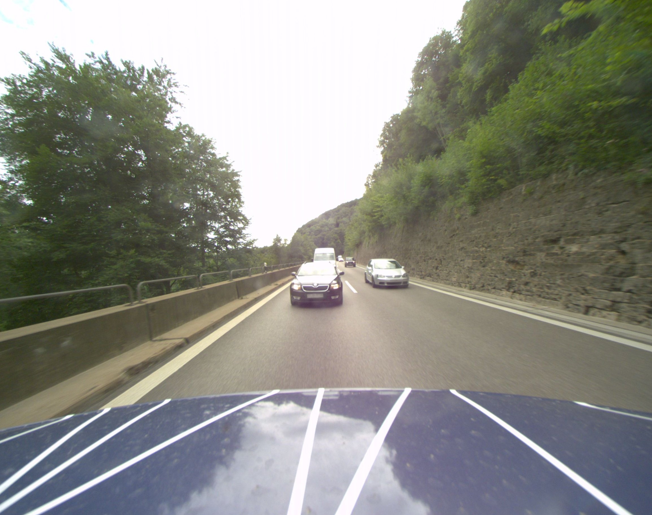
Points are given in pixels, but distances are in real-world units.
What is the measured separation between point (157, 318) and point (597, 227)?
10006 millimetres

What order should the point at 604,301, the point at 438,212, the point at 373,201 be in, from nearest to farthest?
the point at 604,301, the point at 438,212, the point at 373,201

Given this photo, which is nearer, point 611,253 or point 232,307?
point 611,253

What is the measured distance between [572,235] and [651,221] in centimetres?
160

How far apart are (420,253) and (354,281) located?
4.88 metres

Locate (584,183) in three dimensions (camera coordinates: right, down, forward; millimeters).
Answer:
(6663, -1896, 6748)

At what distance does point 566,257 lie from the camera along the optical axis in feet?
22.3

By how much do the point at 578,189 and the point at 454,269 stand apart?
5.92m

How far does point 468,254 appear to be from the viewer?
11413 millimetres

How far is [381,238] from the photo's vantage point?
33.0 meters

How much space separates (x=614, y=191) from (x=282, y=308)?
915cm

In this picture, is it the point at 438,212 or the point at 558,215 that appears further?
the point at 438,212

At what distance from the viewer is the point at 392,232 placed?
27070 millimetres

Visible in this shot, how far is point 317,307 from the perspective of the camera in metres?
7.98

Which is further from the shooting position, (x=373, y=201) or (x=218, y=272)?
(x=373, y=201)

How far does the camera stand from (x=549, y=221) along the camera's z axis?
7522 mm

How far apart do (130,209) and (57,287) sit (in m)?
6.14

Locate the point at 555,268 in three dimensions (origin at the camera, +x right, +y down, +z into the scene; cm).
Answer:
(620, 30, 702)

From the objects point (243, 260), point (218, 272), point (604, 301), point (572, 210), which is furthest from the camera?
point (243, 260)

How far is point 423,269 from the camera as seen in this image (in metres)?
16.1

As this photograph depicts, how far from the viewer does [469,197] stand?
12.0 meters

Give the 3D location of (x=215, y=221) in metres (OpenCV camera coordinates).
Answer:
(-11.37, -3.66, 26.29)

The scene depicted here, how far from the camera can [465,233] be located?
39.5 feet
